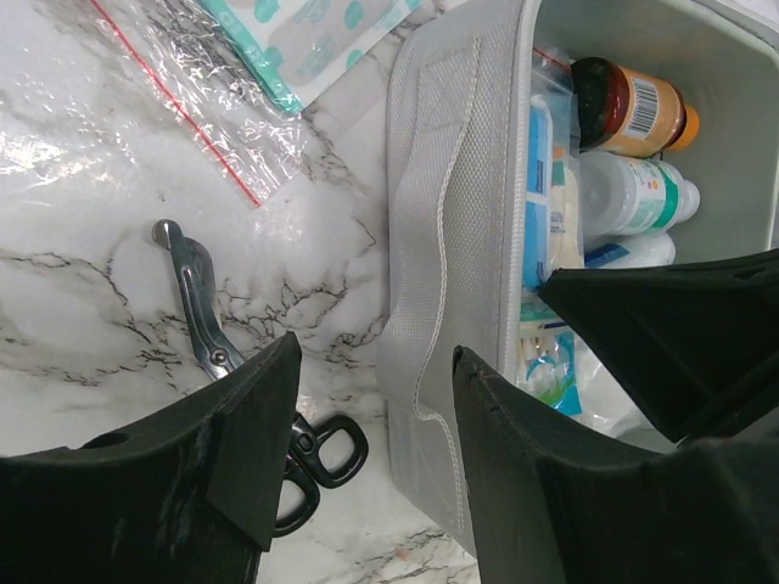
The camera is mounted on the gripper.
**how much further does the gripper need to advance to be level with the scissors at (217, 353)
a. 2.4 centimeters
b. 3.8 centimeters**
a.

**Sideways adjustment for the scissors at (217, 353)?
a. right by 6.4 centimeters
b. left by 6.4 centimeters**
b.

